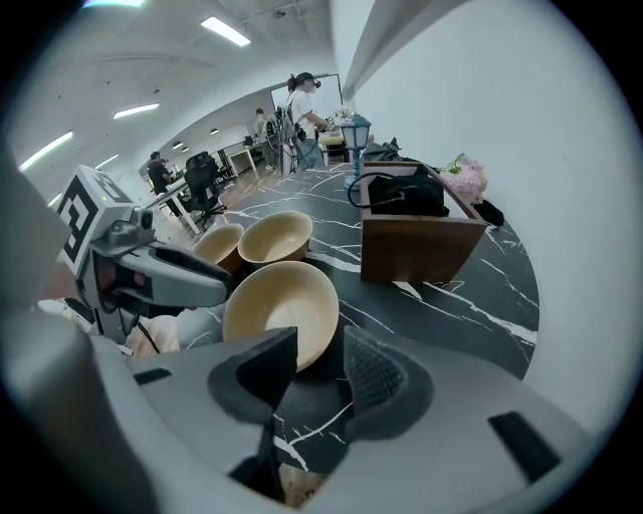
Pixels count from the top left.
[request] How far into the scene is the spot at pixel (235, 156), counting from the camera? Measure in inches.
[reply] 145.5
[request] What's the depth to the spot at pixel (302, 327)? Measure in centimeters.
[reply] 14.6
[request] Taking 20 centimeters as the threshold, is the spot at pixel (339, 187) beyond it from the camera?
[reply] Yes.
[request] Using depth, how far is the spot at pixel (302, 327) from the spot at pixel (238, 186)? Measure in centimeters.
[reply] 406.0
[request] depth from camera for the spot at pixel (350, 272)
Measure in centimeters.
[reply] 20.9
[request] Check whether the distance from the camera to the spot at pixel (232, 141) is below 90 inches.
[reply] No.
